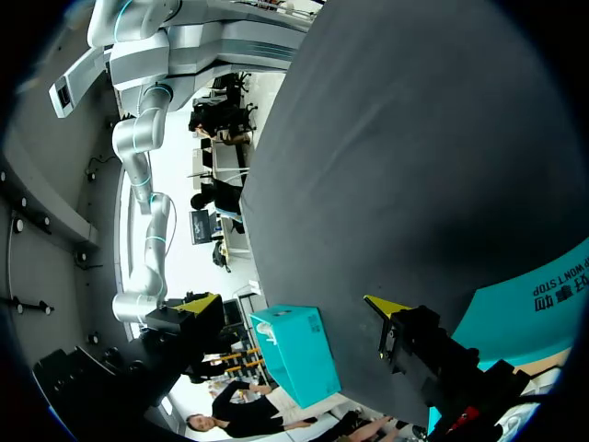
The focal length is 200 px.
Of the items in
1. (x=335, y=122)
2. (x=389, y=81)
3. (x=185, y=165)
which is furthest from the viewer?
(x=185, y=165)

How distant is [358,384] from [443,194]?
485 mm

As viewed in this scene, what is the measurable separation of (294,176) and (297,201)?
70mm

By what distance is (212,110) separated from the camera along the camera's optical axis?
2656 mm

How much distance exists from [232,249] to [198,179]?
160.9cm

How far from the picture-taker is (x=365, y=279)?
332 millimetres

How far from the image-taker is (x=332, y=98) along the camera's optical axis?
32.9 cm

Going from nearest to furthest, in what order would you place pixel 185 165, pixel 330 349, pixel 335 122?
pixel 335 122, pixel 330 349, pixel 185 165

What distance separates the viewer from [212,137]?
9.919 feet

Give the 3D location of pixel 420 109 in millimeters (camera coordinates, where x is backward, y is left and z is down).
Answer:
(-183, -169, -155)

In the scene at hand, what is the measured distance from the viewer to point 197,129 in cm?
281.5

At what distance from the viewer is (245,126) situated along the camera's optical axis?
126.06 inches

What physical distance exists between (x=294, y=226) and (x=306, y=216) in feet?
0.249

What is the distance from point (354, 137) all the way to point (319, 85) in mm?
174

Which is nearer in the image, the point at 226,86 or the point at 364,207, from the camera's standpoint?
the point at 364,207

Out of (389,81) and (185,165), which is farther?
(185,165)

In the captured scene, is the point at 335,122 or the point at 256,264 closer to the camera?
the point at 335,122

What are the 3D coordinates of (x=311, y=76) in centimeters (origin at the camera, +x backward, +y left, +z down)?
(-36.8, -4.5, -35.9)

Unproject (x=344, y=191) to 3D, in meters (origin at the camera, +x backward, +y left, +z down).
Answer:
(-0.355, -0.097, -0.063)

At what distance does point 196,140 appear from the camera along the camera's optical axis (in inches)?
138.31

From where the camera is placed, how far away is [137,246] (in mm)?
2630

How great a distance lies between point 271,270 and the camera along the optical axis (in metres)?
0.819

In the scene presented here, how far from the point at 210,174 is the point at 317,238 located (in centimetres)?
330.3
